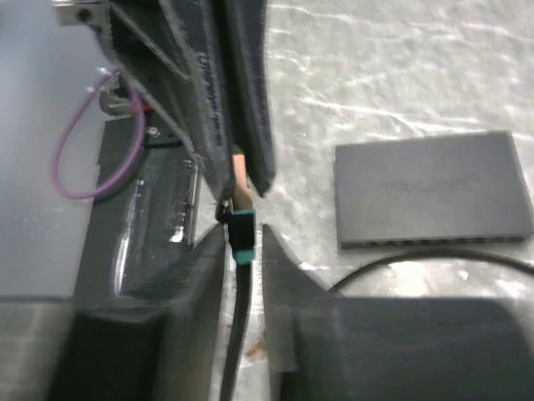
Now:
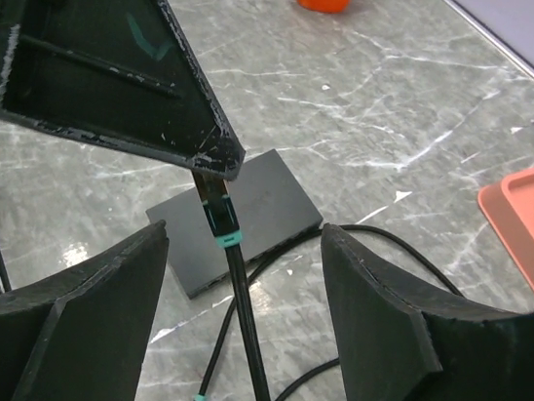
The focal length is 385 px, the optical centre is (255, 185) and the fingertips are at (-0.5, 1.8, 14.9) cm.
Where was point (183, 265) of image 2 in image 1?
[351, 214]
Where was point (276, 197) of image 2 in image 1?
[485, 187]
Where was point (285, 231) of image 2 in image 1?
[478, 227]
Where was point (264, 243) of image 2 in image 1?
[448, 229]
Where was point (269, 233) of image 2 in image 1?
[459, 221]
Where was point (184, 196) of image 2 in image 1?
[377, 147]
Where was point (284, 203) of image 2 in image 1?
[492, 197]
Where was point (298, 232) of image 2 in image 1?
[495, 235]
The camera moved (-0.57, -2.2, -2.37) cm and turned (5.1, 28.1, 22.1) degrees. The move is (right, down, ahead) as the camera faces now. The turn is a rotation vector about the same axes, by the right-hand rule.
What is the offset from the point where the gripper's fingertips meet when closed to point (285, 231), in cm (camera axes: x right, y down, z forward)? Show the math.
Same point in image 1: (478, 227)
Lens distortion: small
Corrected for the turn = (478, 227) rotated by (-5.1, -28.1, -22.1) degrees = (278, 211)
Shift in y = 211 - 231 = -20 px
Pixels from centre = 211 - 185 = 26 px
Depth = (focal length * move down - pixels from centre * move ahead) / shift = (385 * (-2.2) - 26 * (-2.37)) / (-20) = (-847 - (-61.62)) / (-20) = -785.38 / (-20) = 39.3 cm
Right of the camera = (x - centre x) * depth / focal length = (285 - 255) * 39.3 / 385 = 3.1 cm
Down from the camera = (y - centre y) * depth / focal length = (231 - 185) * 39.3 / 385 = 4.7 cm
Offset = (right, down, depth) - fingertips = (3.1, 4.7, 39.3) - (-0.5, 1.8, 14.9) = (3.6, 2.9, 24.4) cm
Between the fingers? no
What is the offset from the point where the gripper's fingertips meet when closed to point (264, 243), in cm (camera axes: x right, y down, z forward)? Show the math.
Same point in image 1: (448, 229)
Lens distortion: small
Corrected for the turn = (448, 229) rotated by (-5.1, -28.1, -22.1) degrees = (258, 223)
Shift in y = 223 - 243 = -20 px
Pixels from centre = 223 - 185 = 38 px
Depth = (focal length * move down - pixels from centre * move ahead) / shift = (385 * (-2.2) - 38 * (-2.37)) / (-20) = (-847 - (-90.06)) / (-20) = -756.94 / (-20) = 37.8 cm
Right of the camera = (x - centre x) * depth / focal length = (264 - 255) * 37.8 / 385 = 0.9 cm
Down from the camera = (y - centre y) * depth / focal length = (243 - 185) * 37.8 / 385 = 5.7 cm
Offset = (right, down, depth) - fingertips = (0.9, 5.7, 37.8) - (-0.5, 1.8, 14.9) = (1.4, 3.9, 22.9) cm
Between the fingers? no
